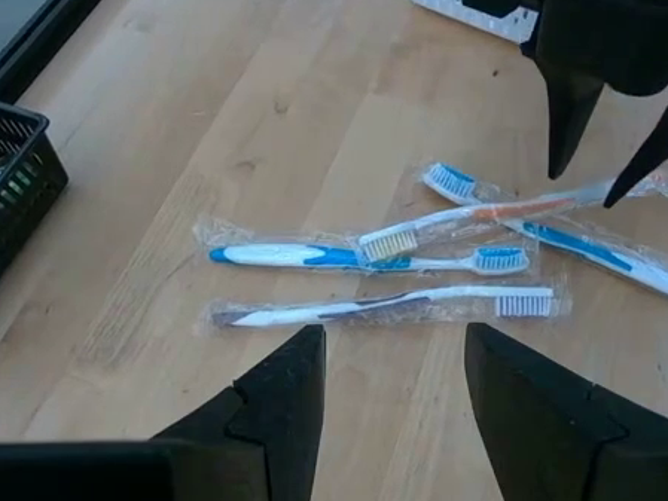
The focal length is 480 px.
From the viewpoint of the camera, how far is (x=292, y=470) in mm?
73

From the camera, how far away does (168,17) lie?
1.293 feet

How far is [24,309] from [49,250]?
0.131 ft

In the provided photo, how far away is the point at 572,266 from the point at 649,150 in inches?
2.89

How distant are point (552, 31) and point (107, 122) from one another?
302 mm

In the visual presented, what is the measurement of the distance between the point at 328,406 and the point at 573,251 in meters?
0.16

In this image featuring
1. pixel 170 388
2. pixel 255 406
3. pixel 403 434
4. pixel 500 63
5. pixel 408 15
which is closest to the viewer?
pixel 255 406

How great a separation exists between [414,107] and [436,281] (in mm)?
128

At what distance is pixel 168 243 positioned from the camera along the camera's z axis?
30.1 centimetres

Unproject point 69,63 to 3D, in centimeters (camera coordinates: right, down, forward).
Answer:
(-20.7, -14.7, 38.2)

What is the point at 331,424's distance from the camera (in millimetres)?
244

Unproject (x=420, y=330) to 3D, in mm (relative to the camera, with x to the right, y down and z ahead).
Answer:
(47, 44, 260)

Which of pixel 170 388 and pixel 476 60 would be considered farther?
pixel 476 60

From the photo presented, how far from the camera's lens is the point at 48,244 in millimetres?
310

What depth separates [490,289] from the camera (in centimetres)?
25.9

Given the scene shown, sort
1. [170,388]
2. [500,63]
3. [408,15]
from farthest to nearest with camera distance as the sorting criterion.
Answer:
[408,15], [500,63], [170,388]

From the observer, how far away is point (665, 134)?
20.8 cm

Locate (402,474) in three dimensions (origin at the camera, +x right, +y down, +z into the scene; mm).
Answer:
(33, 109, 230)

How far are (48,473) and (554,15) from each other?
0.608 ft

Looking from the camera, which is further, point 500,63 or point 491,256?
point 500,63

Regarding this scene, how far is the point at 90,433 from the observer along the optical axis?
0.838 feet

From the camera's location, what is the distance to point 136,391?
0.862 ft

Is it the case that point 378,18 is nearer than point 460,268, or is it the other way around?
point 460,268
